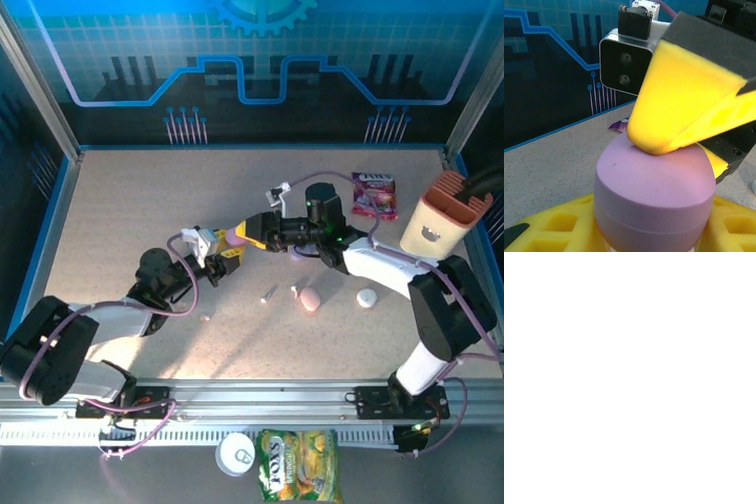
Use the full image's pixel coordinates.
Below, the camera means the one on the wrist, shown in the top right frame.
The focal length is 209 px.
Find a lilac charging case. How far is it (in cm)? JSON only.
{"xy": [655, 193], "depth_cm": 5.5}
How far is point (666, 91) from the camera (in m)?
0.069
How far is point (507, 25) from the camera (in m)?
0.443
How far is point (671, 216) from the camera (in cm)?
5.3
